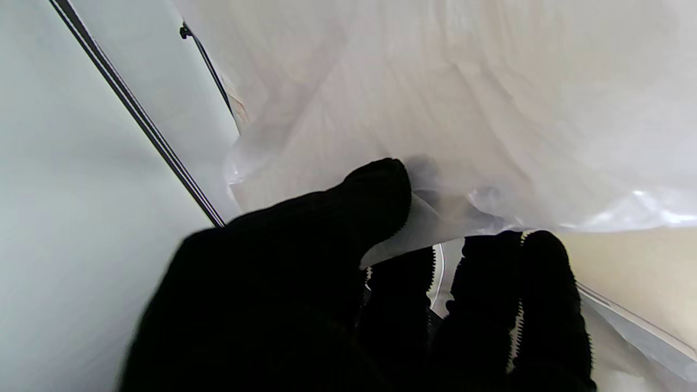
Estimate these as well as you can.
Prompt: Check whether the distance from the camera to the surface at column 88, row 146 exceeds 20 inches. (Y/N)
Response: Y

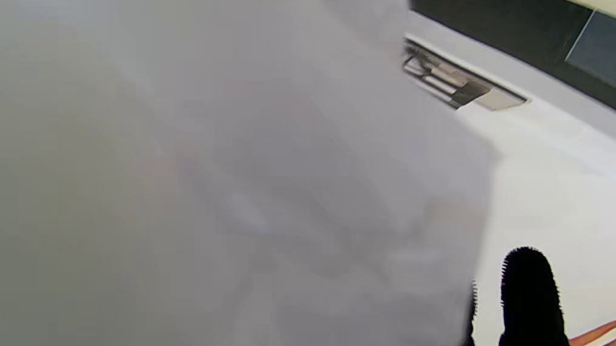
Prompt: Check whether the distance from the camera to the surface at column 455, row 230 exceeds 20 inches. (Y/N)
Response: N

